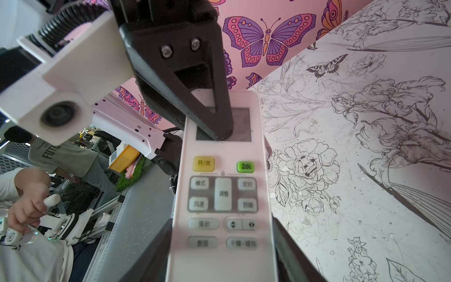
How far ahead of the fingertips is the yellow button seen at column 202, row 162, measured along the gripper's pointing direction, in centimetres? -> 2.1 centimetres.
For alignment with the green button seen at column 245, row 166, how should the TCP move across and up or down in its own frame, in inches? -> Right 0.6 inches, then up 1.1 inches.
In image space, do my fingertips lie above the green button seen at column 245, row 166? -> No.
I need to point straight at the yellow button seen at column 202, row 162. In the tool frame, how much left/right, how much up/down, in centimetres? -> Left 1.1 centimetres, then up 2.9 centimetres.
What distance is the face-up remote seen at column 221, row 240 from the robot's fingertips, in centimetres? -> 1.1 centimetres.
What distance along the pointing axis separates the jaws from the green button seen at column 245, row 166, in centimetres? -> 2.0 centimetres.
